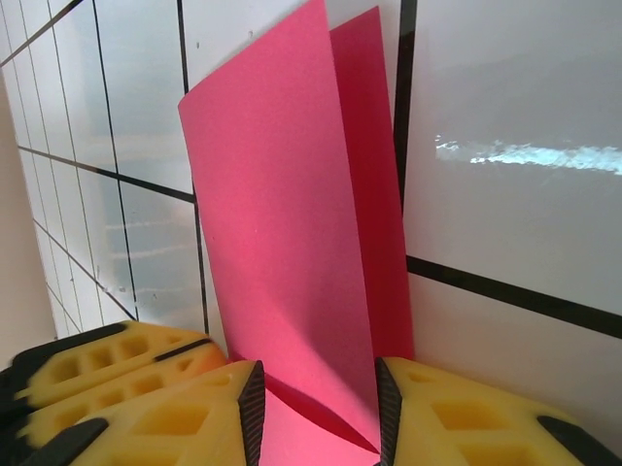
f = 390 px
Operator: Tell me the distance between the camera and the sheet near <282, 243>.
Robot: 12.2cm.
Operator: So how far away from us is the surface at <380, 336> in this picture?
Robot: 10.2cm.
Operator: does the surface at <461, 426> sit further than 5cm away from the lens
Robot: Yes.
